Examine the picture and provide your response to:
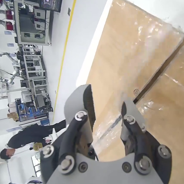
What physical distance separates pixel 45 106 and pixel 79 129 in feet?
19.552

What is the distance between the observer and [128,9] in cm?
12.0

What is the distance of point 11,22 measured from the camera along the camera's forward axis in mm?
3026

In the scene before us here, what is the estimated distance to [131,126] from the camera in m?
0.082

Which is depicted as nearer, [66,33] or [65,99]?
[66,33]

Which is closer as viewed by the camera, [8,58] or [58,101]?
[58,101]

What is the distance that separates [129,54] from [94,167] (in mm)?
124

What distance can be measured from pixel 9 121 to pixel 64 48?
17.772 feet

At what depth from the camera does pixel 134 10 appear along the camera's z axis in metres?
0.113

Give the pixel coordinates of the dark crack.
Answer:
[159, 68]

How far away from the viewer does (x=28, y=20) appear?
2.927 metres

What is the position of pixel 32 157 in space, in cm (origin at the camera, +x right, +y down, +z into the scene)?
(-331.2, 365.6, 589.5)

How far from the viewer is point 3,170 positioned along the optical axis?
17.706ft

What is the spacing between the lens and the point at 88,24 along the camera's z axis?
1580mm

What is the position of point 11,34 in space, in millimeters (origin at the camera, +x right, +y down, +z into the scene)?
(-3486, -2467, 4708)

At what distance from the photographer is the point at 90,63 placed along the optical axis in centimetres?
52.7

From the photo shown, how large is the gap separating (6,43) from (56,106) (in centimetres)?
358.5

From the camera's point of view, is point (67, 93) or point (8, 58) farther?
point (8, 58)
